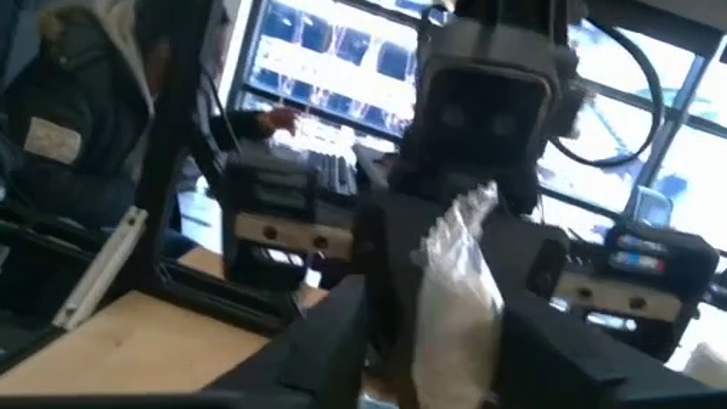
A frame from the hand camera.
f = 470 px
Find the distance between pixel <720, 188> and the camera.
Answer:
3.218 meters, roughly.
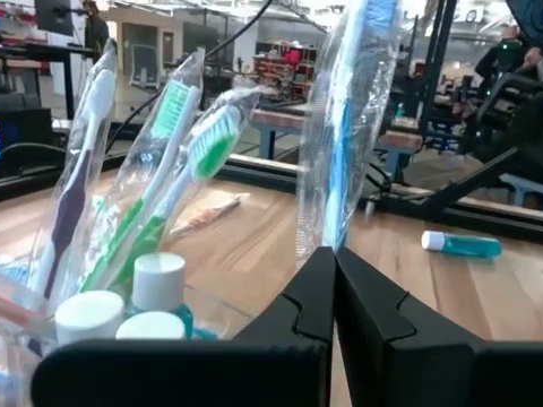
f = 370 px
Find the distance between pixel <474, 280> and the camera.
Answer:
0.385 meters, roughly.
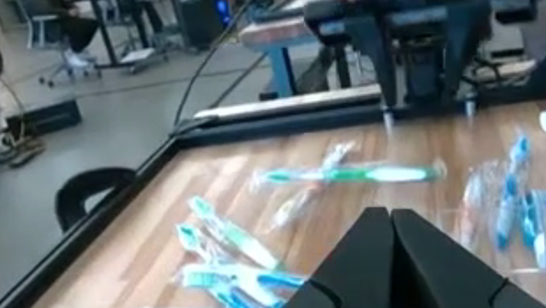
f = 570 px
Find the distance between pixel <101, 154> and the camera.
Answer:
3.916 meters, roughly.
